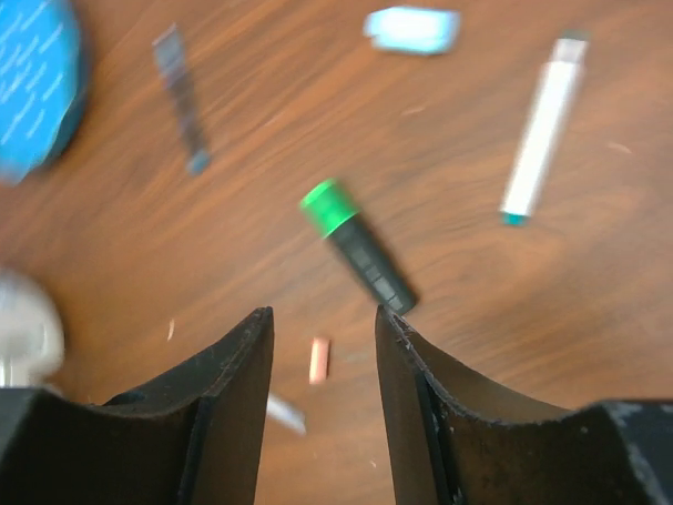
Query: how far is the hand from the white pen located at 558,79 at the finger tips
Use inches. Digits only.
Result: 7.9
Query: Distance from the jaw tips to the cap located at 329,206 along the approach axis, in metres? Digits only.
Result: 0.139
